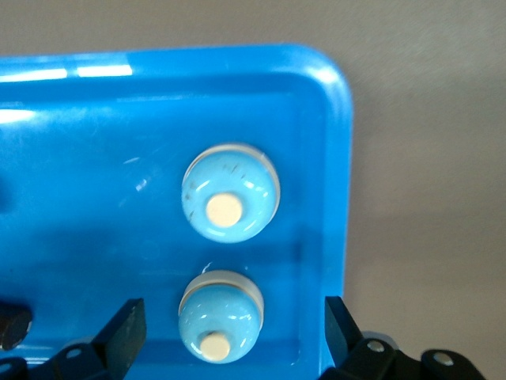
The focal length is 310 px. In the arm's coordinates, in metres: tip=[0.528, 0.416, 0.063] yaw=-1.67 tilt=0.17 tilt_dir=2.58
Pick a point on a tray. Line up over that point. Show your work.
Tray: at (104, 131)
Spot straight below the gripper: (245, 250)
Gap right in the image ~ -0.094 m
Gap up in the image ~ 0.086 m
Image right, in the arm's axes = (cos(yaw), sin(yaw)) = (cos(-1.67), sin(-1.67)) = (-0.099, -0.995)
Image up, in the arm's axes = (-sin(yaw), cos(yaw)) = (0.995, -0.099)
Move = gap right * image right + gap up * image up = -0.094 * (-0.099, -0.995) + 0.086 * (0.995, -0.099) = (0.095, 0.085) m
Target = tip + move = (0.528, 0.416) + (0.095, 0.085) = (0.623, 0.501) m
Length of the move = sqrt(0.095**2 + 0.085**2) = 0.127 m
Already lined up (within 0.02 m)? 0.127 >= 0.02, so no
